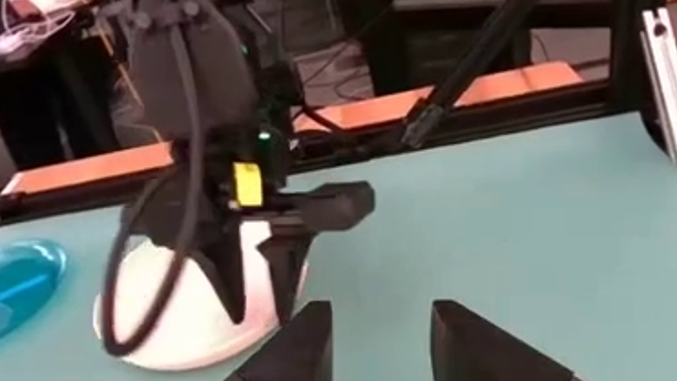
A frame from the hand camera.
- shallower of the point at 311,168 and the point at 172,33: point at 172,33
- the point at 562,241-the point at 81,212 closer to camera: point at 562,241
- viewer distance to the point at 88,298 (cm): 53
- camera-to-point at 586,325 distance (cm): 39
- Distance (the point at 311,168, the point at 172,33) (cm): 33
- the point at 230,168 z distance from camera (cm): 34
